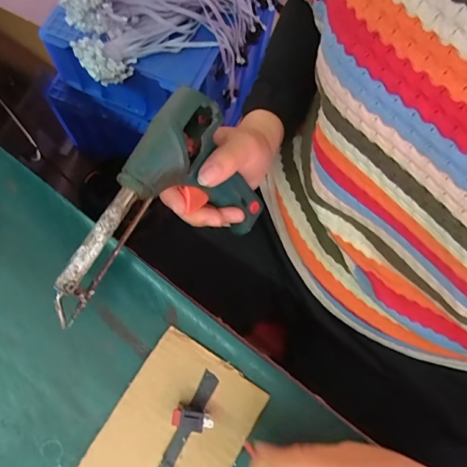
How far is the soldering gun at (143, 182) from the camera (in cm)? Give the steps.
Edge pixels: (54, 306), (259, 198)
Real span ≈ 18.5 cm
Apparent span = √((259 - 54)² + (306 - 198)²) = 232 px
Focal length ≈ 380 px
Distance = focal length × real span / apparent span = 380 × 18.5 / 232 = 30.3 cm
